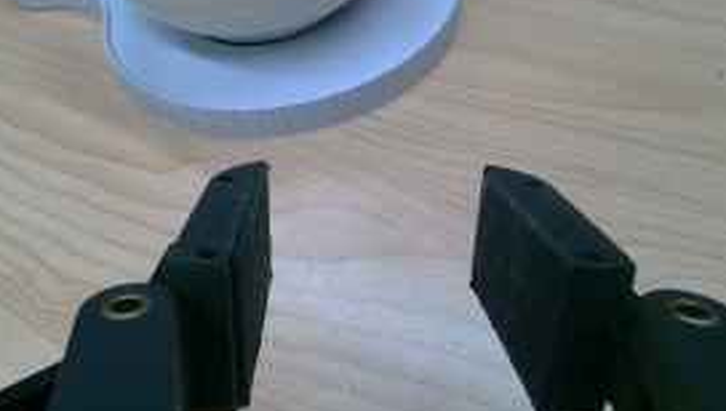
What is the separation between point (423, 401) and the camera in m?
0.16

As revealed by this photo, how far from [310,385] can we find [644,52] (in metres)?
0.19

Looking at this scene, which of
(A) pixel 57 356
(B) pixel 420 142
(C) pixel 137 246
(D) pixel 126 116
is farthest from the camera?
(D) pixel 126 116

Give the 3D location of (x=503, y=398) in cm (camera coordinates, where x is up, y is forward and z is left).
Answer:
(-5.3, 16.4, -3.8)

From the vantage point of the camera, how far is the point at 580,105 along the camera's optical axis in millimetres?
228

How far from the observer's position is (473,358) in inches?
6.73

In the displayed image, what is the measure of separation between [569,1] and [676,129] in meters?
0.09

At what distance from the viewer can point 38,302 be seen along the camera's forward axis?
0.628ft

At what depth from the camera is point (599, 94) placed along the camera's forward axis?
9.08 inches

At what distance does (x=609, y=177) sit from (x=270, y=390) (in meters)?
0.13

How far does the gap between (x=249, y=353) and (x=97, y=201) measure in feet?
0.53

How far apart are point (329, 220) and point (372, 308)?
3.7 centimetres

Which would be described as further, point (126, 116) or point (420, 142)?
point (126, 116)

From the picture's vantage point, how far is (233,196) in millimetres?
93

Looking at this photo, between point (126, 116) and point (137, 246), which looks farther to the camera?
point (126, 116)

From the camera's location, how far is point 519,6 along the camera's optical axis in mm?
269

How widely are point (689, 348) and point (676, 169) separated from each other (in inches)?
6.30

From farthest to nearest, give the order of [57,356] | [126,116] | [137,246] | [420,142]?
1. [126,116]
2. [420,142]
3. [137,246]
4. [57,356]

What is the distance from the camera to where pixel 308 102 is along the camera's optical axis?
0.727ft

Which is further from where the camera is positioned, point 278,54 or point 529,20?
point 529,20

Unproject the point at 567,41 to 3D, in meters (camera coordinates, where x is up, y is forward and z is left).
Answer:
(0.070, 0.252, -0.087)

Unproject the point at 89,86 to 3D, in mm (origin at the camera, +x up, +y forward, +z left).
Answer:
(55, 260, 127)

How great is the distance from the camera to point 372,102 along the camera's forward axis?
232 millimetres
